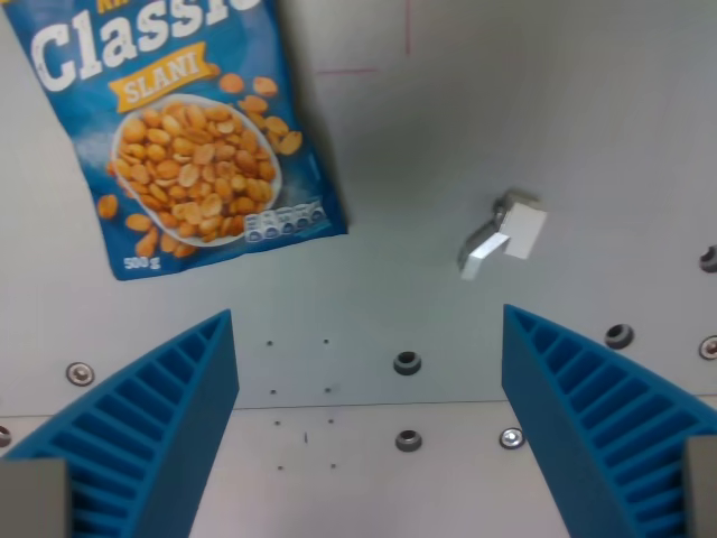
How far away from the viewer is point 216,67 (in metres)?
0.340

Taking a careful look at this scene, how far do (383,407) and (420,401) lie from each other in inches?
1.01

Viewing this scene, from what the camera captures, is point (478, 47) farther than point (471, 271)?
No

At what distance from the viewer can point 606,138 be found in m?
0.391

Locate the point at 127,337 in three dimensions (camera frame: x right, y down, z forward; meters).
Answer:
(-0.153, 0.040, 0.442)

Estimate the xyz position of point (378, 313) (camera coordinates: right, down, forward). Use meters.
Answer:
(0.010, 0.024, 0.436)

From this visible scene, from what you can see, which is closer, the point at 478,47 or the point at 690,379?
the point at 478,47

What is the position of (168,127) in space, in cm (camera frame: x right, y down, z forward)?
(-10.1, -7.8, 35.5)

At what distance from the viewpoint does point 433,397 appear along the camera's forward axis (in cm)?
46.2

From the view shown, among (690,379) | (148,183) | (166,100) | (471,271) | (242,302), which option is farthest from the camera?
(690,379)

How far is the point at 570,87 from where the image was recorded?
1.242 feet

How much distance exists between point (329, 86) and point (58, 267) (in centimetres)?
20.1

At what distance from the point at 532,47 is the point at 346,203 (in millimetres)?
134

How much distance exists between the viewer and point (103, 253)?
41.7 cm

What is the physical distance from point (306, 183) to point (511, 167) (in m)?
0.121

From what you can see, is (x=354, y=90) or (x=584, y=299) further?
(x=584, y=299)

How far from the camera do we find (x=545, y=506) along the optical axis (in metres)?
0.500

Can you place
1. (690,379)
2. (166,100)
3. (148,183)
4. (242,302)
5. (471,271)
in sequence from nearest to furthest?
1. (166,100)
2. (148,183)
3. (471,271)
4. (242,302)
5. (690,379)

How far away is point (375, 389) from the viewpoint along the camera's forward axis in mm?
459

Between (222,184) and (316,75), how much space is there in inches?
3.12

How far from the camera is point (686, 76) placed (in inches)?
14.82

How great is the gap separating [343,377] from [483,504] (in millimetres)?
148

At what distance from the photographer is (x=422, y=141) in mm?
390
